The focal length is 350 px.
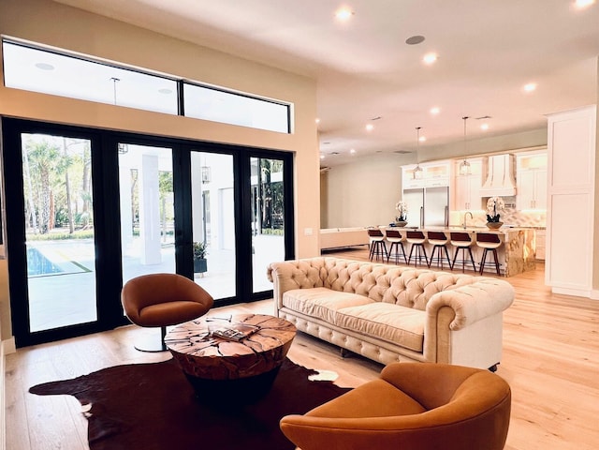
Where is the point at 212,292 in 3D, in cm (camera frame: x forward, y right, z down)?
(520, -127, 100)

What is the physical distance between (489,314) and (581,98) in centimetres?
691

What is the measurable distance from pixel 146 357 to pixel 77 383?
636mm

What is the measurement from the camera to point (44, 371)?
3.15m

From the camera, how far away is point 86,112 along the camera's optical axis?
12.9ft

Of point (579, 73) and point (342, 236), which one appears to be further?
point (342, 236)

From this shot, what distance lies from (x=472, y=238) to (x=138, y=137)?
22.5 feet

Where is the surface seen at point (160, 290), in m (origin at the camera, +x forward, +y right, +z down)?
(3.82, -1.50, 0.70)

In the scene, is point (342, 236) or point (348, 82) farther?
point (342, 236)

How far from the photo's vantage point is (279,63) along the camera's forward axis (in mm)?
5340

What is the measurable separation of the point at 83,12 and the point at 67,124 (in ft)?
4.05

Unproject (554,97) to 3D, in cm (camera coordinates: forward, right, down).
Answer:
(702, 506, -252)

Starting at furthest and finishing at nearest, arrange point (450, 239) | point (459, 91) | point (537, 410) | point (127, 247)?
point (450, 239)
point (459, 91)
point (127, 247)
point (537, 410)

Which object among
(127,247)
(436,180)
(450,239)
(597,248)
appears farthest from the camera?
(436,180)

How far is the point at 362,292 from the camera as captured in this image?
12.8 feet

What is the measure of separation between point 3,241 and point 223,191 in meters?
2.69

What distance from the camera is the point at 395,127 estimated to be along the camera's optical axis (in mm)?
9320

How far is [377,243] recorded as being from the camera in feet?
32.7

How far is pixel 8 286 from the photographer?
360cm

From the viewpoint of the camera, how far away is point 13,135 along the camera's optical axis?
3652 mm

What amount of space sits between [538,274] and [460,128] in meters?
4.15

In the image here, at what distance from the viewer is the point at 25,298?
3725 millimetres

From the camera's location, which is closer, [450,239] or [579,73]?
[579,73]
